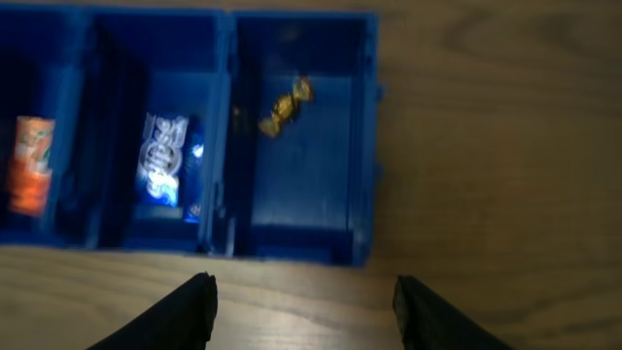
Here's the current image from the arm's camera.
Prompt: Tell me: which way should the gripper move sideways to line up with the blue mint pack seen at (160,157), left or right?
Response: left

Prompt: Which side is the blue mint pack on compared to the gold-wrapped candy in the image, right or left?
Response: left

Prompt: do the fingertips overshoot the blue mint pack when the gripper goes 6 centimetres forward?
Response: no

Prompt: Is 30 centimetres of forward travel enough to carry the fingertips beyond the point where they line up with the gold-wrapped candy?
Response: yes

